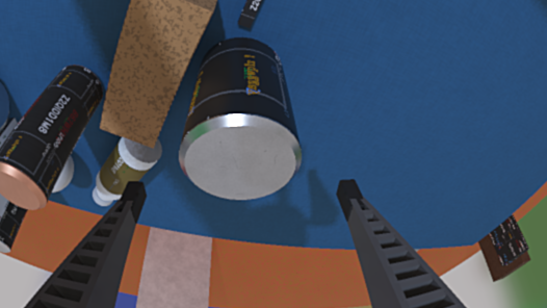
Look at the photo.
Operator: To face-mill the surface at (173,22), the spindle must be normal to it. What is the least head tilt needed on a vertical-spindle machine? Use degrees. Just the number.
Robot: 0
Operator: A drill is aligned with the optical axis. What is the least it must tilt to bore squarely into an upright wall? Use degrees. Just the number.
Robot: 43
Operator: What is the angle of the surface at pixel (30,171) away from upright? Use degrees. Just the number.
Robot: 1
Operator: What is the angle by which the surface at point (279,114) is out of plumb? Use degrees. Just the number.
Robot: 0
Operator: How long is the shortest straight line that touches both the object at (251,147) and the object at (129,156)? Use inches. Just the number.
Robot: 3.1
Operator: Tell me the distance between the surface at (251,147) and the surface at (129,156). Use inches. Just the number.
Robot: 6.1
